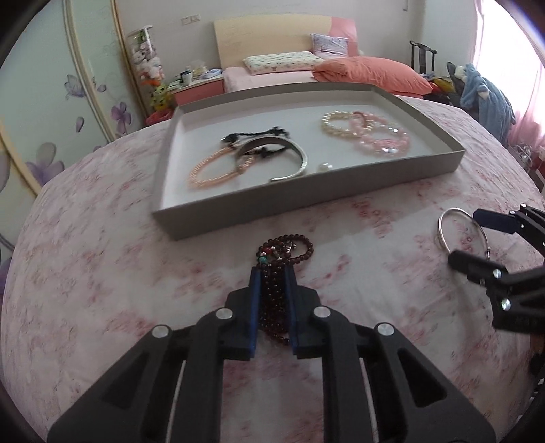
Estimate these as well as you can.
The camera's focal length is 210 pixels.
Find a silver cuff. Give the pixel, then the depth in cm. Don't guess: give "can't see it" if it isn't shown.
(289, 159), 19.5 cm
